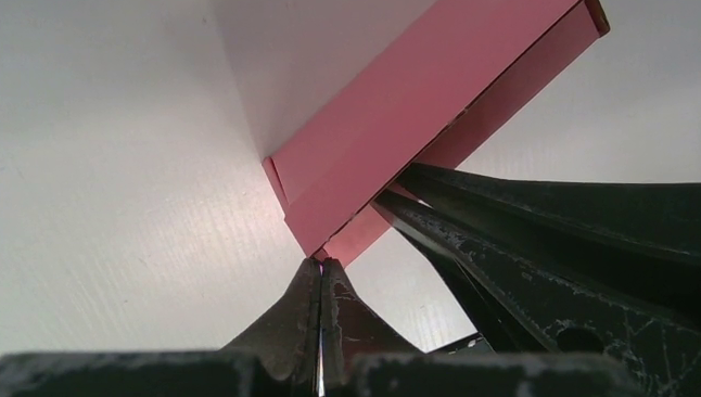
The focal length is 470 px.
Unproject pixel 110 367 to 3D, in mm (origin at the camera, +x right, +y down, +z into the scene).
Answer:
(-17, 12, 32)

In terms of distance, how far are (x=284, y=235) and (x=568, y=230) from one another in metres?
0.159

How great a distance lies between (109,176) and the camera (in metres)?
0.206

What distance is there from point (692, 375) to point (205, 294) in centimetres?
21.4

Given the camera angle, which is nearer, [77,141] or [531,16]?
[531,16]

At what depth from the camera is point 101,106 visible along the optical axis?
195mm

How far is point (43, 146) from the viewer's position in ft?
0.635

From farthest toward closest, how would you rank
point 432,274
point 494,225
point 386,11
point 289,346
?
point 432,274
point 386,11
point 494,225
point 289,346

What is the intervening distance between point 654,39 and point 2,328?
37.6 cm

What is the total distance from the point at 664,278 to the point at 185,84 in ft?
0.607

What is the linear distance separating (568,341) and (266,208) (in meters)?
0.166

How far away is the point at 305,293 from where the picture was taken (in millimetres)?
107

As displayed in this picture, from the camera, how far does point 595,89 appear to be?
0.269 meters

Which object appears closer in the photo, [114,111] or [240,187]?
[114,111]

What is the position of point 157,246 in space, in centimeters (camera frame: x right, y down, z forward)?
(-9.6, 2.4, 22.6)

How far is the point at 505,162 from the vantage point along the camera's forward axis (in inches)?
10.63

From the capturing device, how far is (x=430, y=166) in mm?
150

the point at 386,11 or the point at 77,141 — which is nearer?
the point at 77,141

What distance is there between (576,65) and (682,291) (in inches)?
7.74

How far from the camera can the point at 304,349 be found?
0.247 feet

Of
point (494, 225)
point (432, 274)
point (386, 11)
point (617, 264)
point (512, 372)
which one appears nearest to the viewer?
point (512, 372)

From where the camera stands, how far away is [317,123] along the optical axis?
21.7 cm

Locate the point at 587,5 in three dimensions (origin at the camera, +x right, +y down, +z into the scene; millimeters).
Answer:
(78, -63, 159)
